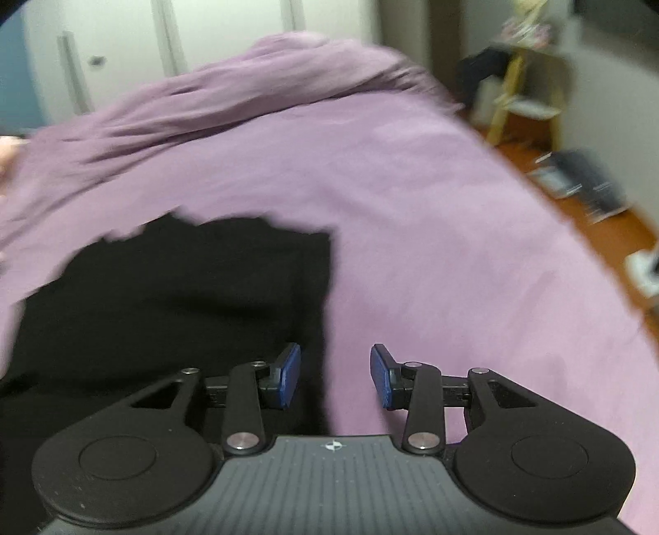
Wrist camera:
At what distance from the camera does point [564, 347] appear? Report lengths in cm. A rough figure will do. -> Looks like 17cm.
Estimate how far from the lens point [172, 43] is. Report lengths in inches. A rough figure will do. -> Approximately 51in.
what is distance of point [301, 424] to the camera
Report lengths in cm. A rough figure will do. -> It's 16cm away.
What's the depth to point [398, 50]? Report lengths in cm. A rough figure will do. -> Estimated at 271cm.
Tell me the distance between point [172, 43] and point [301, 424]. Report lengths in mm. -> Roughly 2166mm in a straight line.
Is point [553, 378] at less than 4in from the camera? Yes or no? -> no
